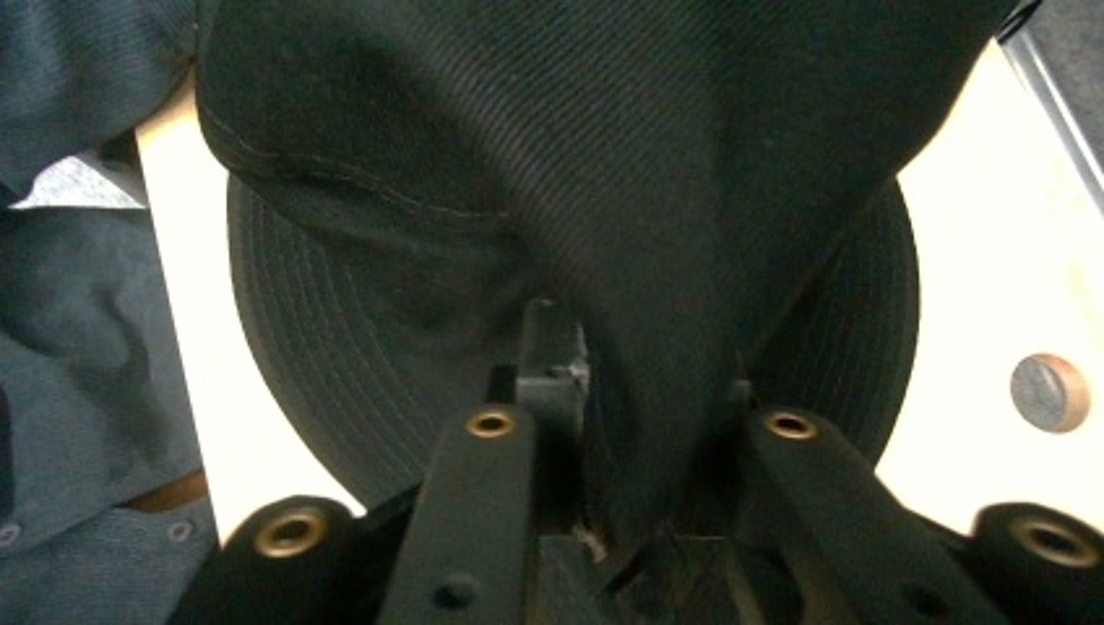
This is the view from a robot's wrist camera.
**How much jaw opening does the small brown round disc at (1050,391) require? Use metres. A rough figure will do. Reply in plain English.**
The small brown round disc at (1050,391) is approximately 0.05 metres in width.

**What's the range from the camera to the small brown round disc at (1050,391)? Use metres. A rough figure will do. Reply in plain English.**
The small brown round disc at (1050,391) appears at a camera distance of 0.35 metres.

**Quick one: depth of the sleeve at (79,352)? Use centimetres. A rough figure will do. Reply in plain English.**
From the viewpoint of this photo, the sleeve at (79,352) is 37 centimetres away.

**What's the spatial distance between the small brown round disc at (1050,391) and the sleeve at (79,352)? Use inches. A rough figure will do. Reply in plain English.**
In the real scene, the small brown round disc at (1050,391) and the sleeve at (79,352) are separated by 24 inches, point to point.

